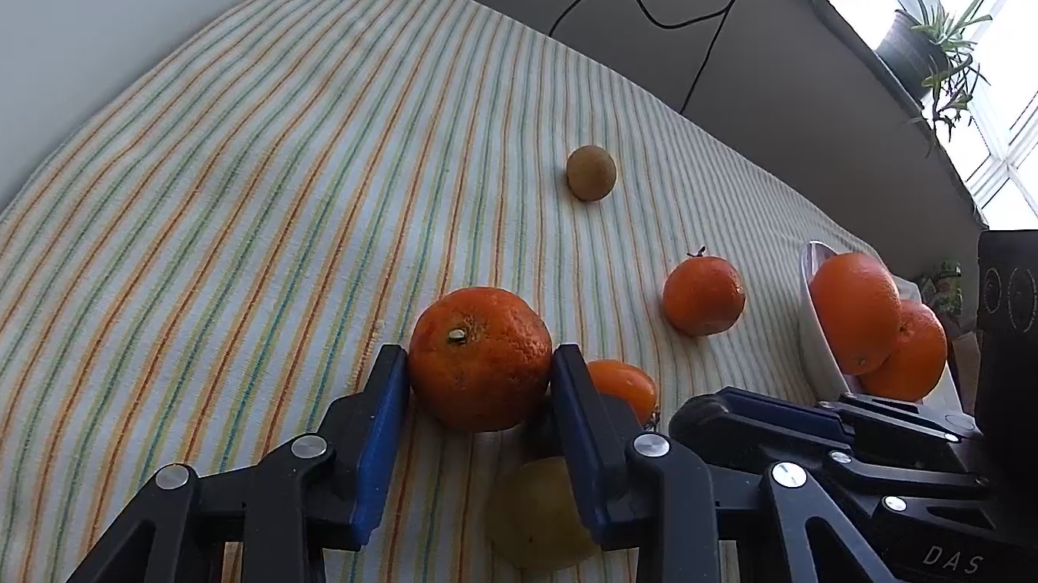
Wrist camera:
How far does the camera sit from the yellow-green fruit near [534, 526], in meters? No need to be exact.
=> 0.09 meters
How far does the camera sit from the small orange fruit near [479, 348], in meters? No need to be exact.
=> 0.11 meters
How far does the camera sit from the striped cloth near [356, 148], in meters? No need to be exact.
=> 0.17 meters
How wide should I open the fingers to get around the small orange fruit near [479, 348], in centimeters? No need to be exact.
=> 4 centimeters
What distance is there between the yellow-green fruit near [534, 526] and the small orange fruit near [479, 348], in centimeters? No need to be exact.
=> 5 centimeters
